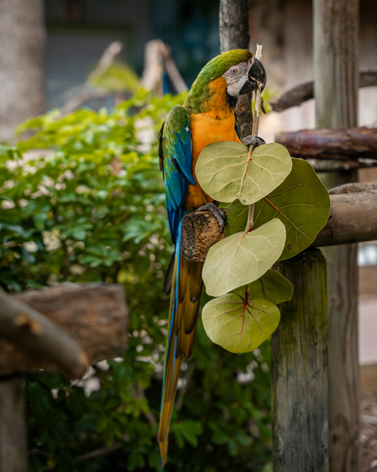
Query: For a 8 centimeters opening, is the log near (199,235) narrow enough?
Result: no
Query: What's the end-to-end length of the bird near (188,196)?
Result: 87.0 centimeters
Query: How broad is the heart-shaped green leaf near (296,207)?
Result: 17.3 centimeters
Query: Depth-wise, which is further back, the heart-shaped green leaf near (296,207) or the bird near (188,196)?
Result: the bird
Query: Tell me the distance between the green foliage near (257,246) and the bird near (188,196).
Result: 38.6 centimeters
